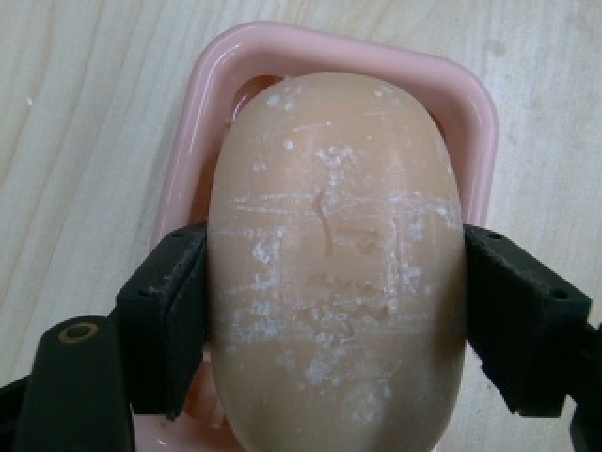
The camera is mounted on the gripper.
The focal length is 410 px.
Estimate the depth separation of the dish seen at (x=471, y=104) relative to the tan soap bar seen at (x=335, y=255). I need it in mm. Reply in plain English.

The distance from the camera to the dish seen at (x=471, y=104) exceeds that to the tan soap bar seen at (x=335, y=255) by 38 millimetres.

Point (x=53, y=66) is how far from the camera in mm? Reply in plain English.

The distance from the camera to point (x=53, y=66) is 142 millimetres.

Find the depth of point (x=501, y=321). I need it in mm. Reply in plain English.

From the viewpoint of this photo, point (x=501, y=321) is 77 millimetres away.

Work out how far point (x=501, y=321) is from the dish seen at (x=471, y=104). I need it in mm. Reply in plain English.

In the real scene, point (x=501, y=321) and the dish seen at (x=471, y=104) are separated by 62 millimetres, point to point.

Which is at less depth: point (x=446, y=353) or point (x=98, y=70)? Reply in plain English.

Between point (x=446, y=353) and point (x=98, y=70), the one more in the foreground is point (x=446, y=353).

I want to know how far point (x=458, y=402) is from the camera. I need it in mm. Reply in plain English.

Along the camera's viewing axis, point (x=458, y=402) is 139 millimetres out.

